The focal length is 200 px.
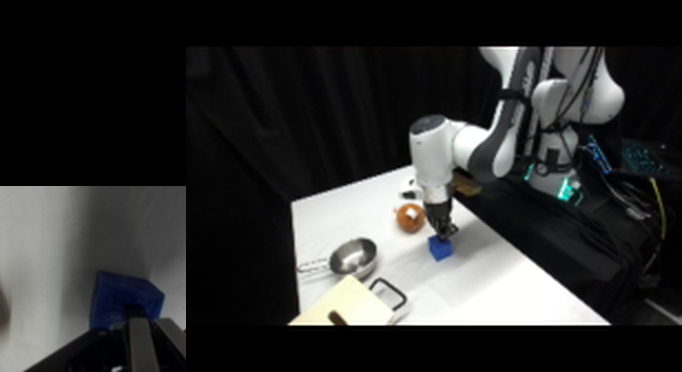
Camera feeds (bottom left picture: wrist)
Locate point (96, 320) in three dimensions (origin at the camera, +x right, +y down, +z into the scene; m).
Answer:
(0.003, 0.035, 0.165)

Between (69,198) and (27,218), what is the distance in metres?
0.045

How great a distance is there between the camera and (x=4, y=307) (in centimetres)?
21.7

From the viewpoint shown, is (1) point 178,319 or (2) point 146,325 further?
(1) point 178,319

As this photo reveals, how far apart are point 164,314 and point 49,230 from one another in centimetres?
15.0

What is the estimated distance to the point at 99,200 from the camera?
19.9 centimetres

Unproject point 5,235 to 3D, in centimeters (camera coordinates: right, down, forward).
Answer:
(-8.7, -4.3, 20.4)

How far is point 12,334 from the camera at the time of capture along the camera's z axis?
0.222m

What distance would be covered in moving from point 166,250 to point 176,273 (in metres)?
0.027

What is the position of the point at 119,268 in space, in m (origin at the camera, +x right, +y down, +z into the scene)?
(0.028, -0.010, 0.210)

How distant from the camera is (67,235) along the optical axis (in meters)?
0.204

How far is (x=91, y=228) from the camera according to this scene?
0.667ft

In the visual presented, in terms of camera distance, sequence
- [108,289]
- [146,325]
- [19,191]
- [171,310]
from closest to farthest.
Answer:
[146,325]
[108,289]
[19,191]
[171,310]

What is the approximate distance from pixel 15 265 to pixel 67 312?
0.073 m

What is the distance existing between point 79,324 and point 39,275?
0.222 feet

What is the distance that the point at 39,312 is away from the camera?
0.218 meters

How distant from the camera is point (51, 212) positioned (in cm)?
20.1

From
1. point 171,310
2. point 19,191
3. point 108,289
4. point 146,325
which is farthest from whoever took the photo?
point 171,310

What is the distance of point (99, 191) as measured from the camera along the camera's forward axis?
198mm

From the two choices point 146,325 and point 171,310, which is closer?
point 146,325

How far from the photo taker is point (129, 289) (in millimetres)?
162

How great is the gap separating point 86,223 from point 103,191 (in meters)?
0.034

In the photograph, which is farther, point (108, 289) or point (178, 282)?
point (178, 282)
